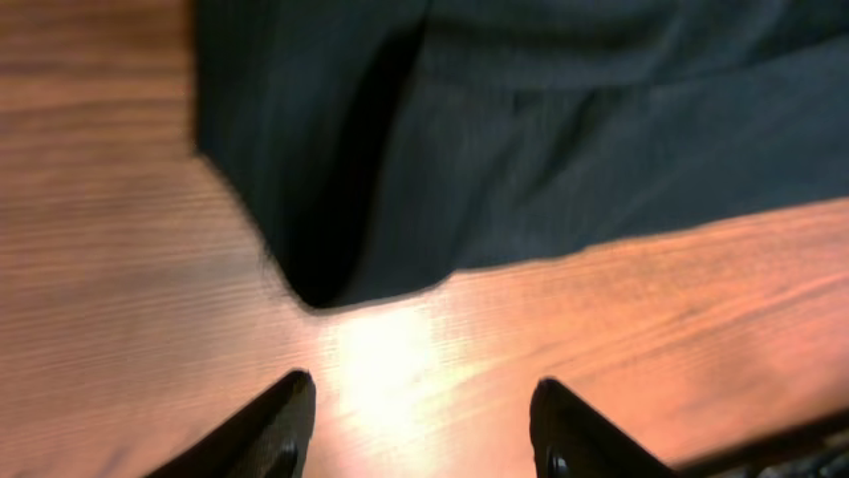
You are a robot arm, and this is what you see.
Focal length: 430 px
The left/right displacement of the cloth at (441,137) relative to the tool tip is 0.006 meters right.
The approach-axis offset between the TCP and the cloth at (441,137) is 0.090 meters.
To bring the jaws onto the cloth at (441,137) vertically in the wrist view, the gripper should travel 0.036 meters up.
